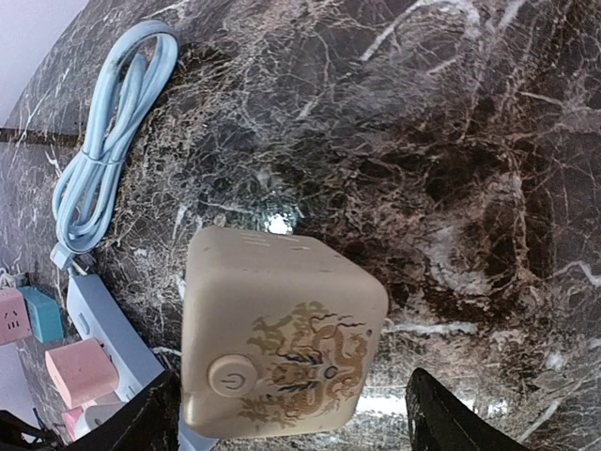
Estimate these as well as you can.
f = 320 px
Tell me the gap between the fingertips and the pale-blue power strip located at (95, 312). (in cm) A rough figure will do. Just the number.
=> 18
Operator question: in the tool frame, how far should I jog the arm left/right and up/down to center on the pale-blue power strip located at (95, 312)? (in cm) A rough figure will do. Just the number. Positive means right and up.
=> -15, -6
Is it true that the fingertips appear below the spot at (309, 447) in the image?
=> no
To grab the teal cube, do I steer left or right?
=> left
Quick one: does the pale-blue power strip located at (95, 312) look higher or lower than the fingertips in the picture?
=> higher
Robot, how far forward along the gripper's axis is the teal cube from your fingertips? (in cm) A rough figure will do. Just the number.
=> 16
